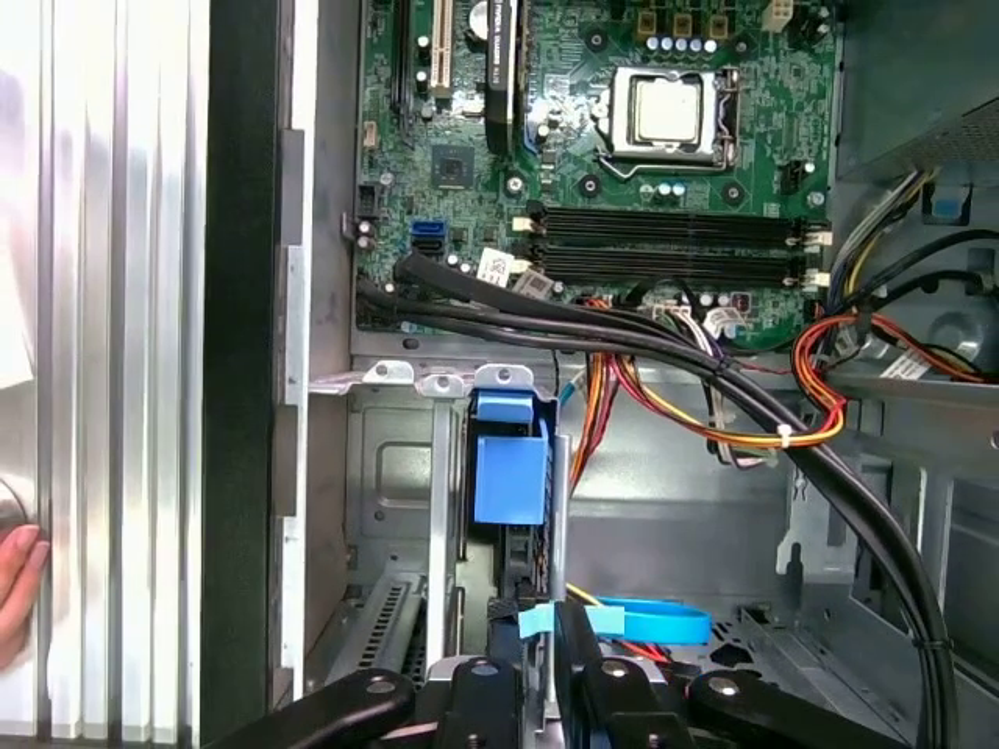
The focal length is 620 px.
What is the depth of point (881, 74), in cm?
29.3
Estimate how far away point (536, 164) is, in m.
0.318
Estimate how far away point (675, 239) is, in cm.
31.5
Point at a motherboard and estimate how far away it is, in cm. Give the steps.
Location: (564, 149)
Endpoints: (359, 151), (828, 175)
Size in pixels = √((828 − 359)² + (175 − 151)²) = 470 px
Actual size ≈ 24.4 cm
Depth = focal length × actual size / size in pixels = 620 × 24.4 / 470 = 32.2 cm
